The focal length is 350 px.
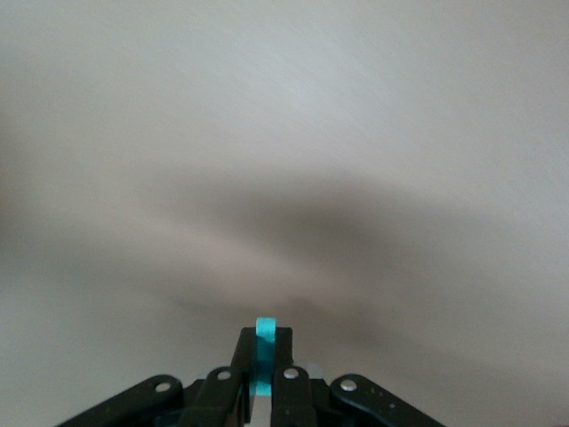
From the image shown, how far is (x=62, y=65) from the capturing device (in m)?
0.193

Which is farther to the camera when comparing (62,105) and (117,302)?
(117,302)

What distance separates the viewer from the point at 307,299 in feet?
0.692

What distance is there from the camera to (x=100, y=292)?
0.726 feet

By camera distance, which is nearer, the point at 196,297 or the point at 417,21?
the point at 417,21

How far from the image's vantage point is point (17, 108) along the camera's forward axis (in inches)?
7.88

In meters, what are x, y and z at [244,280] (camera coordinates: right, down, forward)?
(-0.026, 0.039, 0.212)

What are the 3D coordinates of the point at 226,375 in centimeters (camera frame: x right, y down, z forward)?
(-2.1, 5.4, 11.6)

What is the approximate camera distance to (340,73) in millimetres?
182

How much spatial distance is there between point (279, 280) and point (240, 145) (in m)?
0.083

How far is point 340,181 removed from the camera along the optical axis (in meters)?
0.194

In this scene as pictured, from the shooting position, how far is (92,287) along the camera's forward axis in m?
0.221

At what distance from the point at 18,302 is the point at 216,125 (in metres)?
0.180

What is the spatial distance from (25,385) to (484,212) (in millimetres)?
323

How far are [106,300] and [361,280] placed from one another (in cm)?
16.3

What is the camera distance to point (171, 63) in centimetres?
18.8

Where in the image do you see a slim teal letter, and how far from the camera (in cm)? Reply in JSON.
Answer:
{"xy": [265, 342], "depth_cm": 14.6}

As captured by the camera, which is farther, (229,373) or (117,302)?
(117,302)
